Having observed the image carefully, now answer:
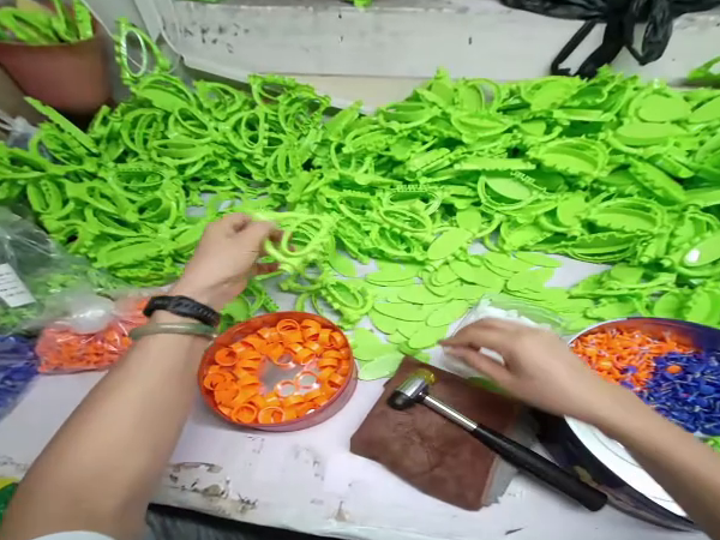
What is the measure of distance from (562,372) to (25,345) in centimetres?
58.0

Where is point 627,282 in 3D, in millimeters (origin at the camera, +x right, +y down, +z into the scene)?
(350, 25, 495)

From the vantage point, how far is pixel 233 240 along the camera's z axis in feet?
1.12

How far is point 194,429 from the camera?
0.38m

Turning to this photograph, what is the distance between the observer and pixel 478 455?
315 mm

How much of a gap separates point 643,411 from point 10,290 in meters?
0.64

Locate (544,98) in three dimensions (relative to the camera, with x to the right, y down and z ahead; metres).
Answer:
(0.254, -0.303, 0.590)

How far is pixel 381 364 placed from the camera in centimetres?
42.2

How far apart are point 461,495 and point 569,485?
9.7cm

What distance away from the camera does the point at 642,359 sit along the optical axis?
1.381 feet

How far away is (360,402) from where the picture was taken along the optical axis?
401 mm

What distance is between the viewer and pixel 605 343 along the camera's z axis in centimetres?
43.0

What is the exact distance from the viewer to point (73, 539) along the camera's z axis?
0.16m

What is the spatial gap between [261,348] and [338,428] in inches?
6.02

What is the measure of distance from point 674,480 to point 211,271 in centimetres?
39.4

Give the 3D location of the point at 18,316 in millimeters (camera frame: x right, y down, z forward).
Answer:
(-412, 77, 444)

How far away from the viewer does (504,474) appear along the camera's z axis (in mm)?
306

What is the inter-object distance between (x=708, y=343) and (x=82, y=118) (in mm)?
1072
